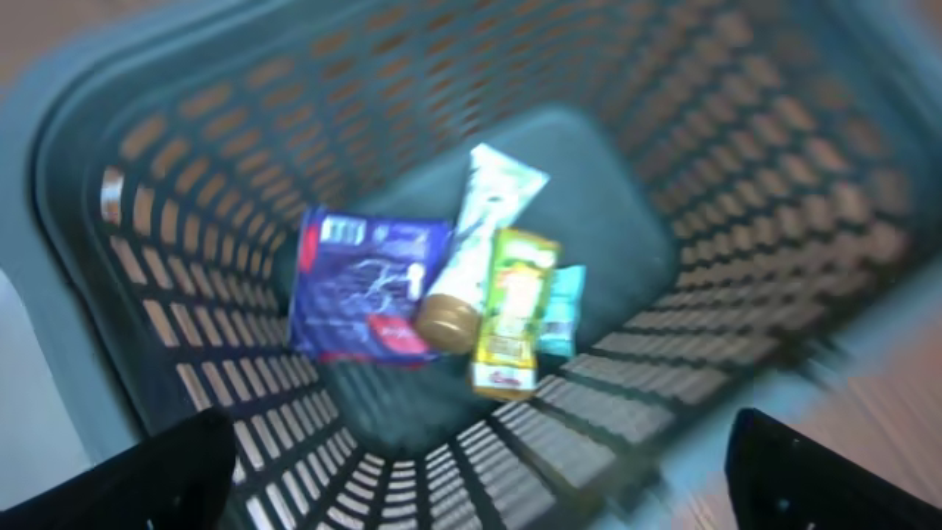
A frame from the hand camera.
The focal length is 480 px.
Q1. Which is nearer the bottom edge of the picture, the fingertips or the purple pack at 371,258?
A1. The fingertips.

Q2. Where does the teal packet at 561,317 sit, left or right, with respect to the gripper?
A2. Right.

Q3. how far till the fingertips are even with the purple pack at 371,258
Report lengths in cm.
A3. 27.9 cm.

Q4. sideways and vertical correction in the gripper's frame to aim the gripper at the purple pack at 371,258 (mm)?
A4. Left by 82 mm / down by 92 mm.

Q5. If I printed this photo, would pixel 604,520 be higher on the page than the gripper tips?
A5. No.

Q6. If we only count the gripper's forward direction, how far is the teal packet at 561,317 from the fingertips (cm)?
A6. 28.9 cm.

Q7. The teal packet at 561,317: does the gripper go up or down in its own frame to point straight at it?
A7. Down.

